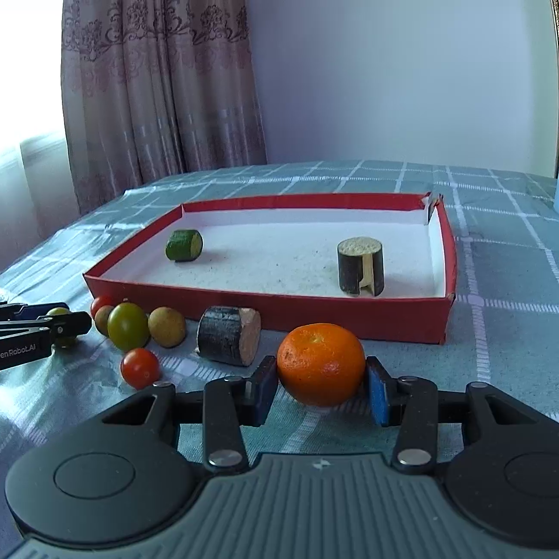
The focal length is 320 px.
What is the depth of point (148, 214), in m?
0.495
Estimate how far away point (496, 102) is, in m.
0.804
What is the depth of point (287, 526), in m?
0.040
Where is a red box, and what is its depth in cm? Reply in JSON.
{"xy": [280, 305], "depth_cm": 19.6}
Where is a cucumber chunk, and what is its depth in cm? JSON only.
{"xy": [185, 246], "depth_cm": 30.1}
